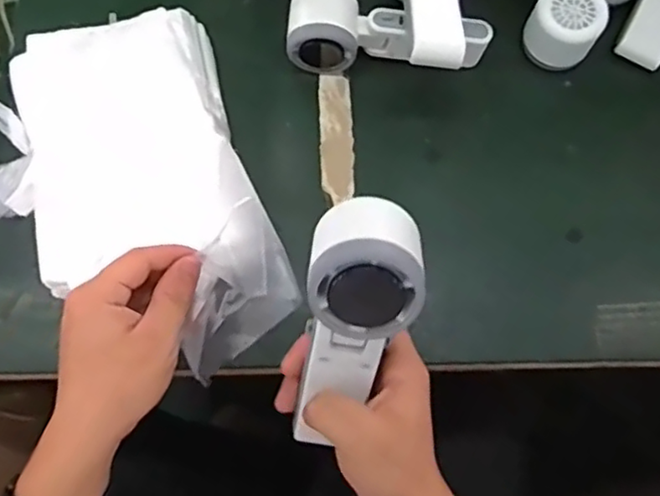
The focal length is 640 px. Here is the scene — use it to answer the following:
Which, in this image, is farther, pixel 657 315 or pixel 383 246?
pixel 657 315

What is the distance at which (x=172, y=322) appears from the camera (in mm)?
375

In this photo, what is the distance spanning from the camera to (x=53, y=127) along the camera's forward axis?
1.613 feet

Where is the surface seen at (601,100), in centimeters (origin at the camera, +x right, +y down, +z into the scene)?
(23.8, -12.9, 56.1)

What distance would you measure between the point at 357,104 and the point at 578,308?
24.5 centimetres

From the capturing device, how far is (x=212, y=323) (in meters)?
0.422

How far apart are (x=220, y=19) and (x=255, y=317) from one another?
314mm

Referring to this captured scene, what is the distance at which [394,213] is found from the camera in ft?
1.121

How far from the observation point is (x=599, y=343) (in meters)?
0.493

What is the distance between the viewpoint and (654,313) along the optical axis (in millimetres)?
498

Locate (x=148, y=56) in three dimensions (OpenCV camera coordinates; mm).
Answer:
(-146, -154, 510)

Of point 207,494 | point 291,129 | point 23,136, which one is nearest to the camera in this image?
point 23,136

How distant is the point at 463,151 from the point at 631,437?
3.431 ft

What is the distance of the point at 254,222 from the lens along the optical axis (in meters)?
0.415

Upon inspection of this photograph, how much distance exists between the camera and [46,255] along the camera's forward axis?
459 millimetres

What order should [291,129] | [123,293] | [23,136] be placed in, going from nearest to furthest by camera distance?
[123,293]
[23,136]
[291,129]

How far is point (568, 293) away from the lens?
0.510 m

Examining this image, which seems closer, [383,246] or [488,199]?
[383,246]

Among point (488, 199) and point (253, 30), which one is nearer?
point (488, 199)

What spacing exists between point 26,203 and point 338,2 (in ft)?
0.960

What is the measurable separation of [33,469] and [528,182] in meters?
0.415

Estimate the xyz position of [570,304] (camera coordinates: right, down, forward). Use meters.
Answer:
(0.190, 0.045, 0.507)

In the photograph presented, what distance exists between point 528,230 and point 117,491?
0.503m
